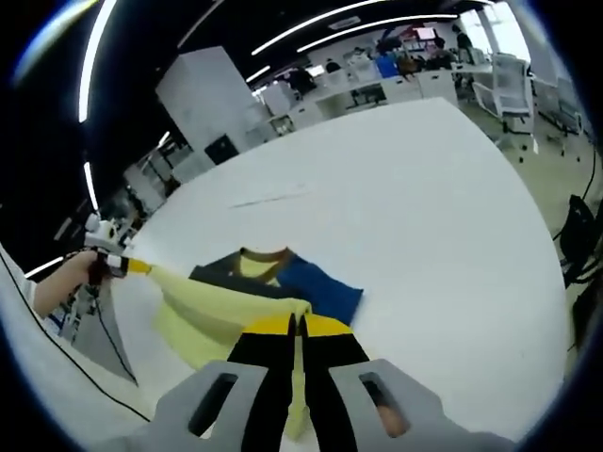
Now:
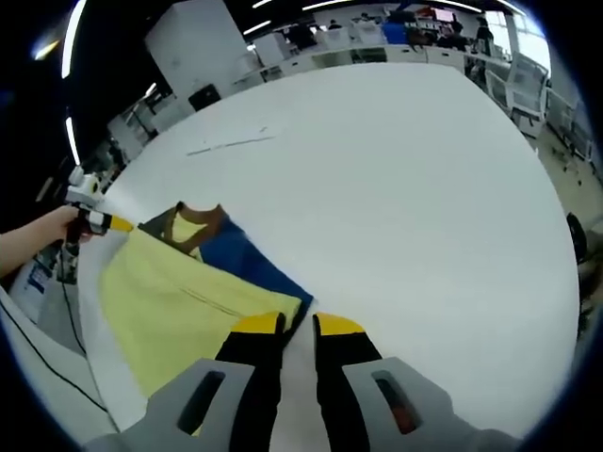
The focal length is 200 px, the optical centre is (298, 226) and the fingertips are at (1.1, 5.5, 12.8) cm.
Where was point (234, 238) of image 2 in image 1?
[306, 269]
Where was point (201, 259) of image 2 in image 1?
[279, 286]
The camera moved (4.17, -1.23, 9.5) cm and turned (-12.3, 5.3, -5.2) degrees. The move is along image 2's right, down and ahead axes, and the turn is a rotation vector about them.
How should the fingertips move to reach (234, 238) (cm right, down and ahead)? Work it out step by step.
Match in image 1: (306, 269)
Lens distortion: small
Without the rotation = (306, 269) rotated by (12.3, -5.3, 5.2) degrees = (286, 225)
Parallax in x = 286 − 234 = 52 px
Pixels from centre = 286 − 298 = -12 px
Depth = (focal length × move right − pixels from centre × move ahead) ÷ parallax = (200 × 4.17 − (-12) × 9.5) ÷ 52 = (834 − (-114)) ÷ 52 = 948 ÷ 52 = 18.2 cm
Right of the camera ≈ -6.1 cm
Down from the camera ≈ 1.2 cm
From the fingertips = (right, down, depth) − fingertips = (-6.1, 1.2, 18.2) − (1.1, 5.5, 12.8) = (-7.2, -4.3, 5.4) cm
Would closing now pinch that exact spot? no
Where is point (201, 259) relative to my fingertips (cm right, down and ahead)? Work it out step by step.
Match in image 1: (279, 286)
Lens distortion: too large to triangulate
Estimated depth ≈ 18.1 cm
Right of the camera ≈ -9.7 cm
Down from the camera ≈ 3.3 cm
From the fingertips = (right, down, depth) − fingertips = (-9.7, 3.3, 18.1) − (1.1, 5.5, 12.8) = (-10.8, -2.2, 5.3) cm
Would closing now pinch that exact spot? no
